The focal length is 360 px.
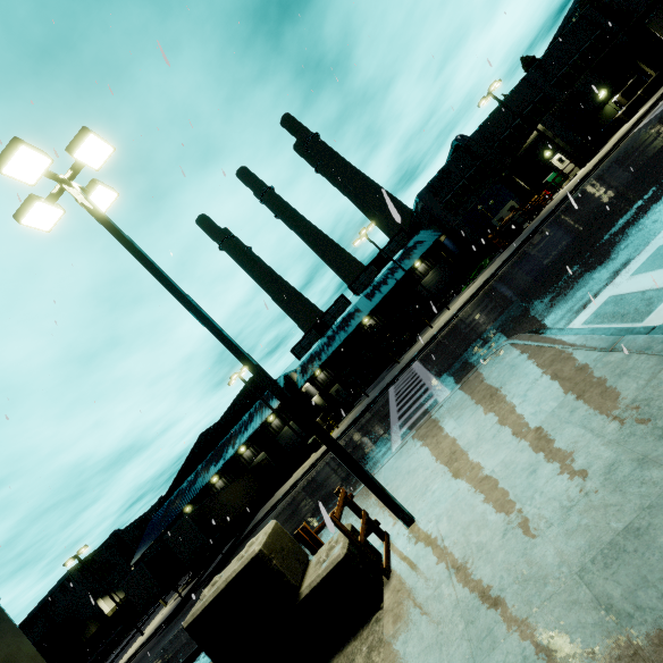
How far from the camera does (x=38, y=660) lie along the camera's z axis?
25.9ft

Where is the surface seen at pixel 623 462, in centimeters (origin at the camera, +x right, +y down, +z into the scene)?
(298, 133, 373)

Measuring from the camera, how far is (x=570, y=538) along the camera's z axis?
141 inches

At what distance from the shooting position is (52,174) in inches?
287

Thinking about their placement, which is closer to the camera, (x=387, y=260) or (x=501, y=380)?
(x=501, y=380)

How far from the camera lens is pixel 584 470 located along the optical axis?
4.10 meters

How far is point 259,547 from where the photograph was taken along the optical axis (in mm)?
6060

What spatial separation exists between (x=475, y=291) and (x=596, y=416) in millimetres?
22284

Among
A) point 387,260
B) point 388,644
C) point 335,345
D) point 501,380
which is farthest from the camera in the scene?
point 387,260

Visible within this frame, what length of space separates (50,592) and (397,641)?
94728 mm

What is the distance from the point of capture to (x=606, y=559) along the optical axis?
3124 millimetres

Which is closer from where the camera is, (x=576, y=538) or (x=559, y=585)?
(x=559, y=585)

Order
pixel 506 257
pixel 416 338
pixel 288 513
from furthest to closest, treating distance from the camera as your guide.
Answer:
1. pixel 416 338
2. pixel 506 257
3. pixel 288 513

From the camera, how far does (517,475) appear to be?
16.7 feet

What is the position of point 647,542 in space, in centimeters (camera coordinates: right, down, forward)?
(254, 168, 295)

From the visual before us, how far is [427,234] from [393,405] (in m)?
29.1

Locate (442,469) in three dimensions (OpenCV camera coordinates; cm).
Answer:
(220, 273, 729)

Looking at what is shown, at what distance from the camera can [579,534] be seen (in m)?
3.53

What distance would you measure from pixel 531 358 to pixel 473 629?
219 inches

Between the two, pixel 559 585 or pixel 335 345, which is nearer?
pixel 559 585

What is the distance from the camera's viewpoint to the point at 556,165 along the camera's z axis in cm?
3170

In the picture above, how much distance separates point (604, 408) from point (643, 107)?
34.7 m

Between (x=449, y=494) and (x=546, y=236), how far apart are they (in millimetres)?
18786
